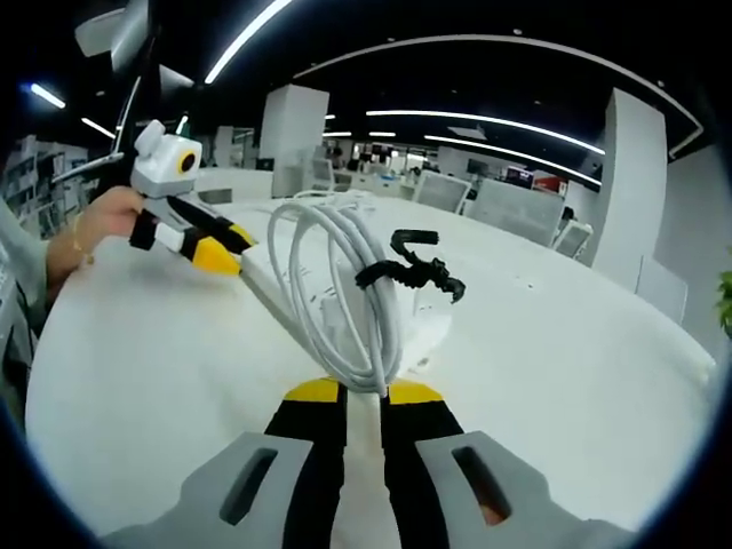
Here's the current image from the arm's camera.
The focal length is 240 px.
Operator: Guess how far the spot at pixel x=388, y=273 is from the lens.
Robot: It's about 79 millimetres away.
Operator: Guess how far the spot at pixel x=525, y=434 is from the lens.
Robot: It's about 99 millimetres away.
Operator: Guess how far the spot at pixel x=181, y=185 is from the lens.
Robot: It's about 208 millimetres away.
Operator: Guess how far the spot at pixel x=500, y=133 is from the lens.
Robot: It's about 3404 millimetres away.
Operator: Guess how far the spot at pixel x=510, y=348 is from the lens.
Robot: It's about 179 millimetres away.
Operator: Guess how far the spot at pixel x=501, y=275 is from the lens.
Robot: It's about 346 millimetres away.
